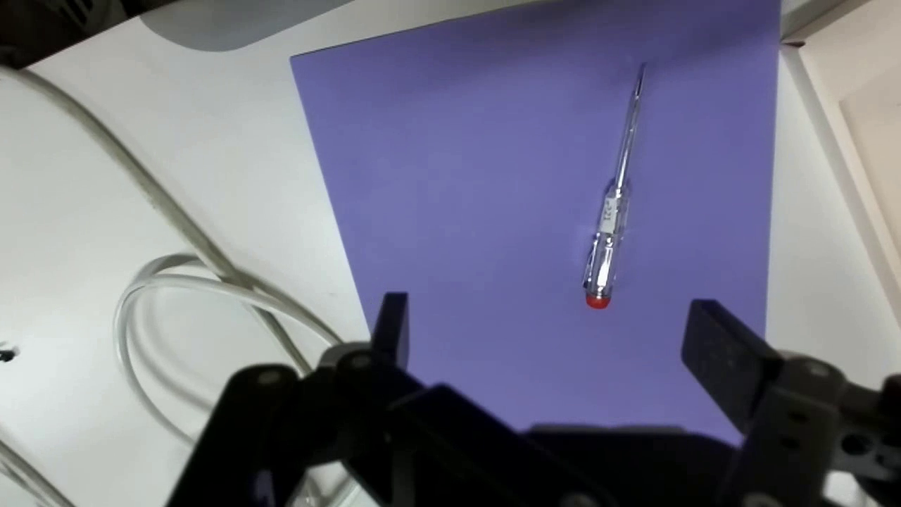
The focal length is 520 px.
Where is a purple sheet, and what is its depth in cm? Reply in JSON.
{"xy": [464, 110], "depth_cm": 29.5}
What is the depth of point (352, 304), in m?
0.355
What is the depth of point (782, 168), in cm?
29.3
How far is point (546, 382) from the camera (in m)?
0.368
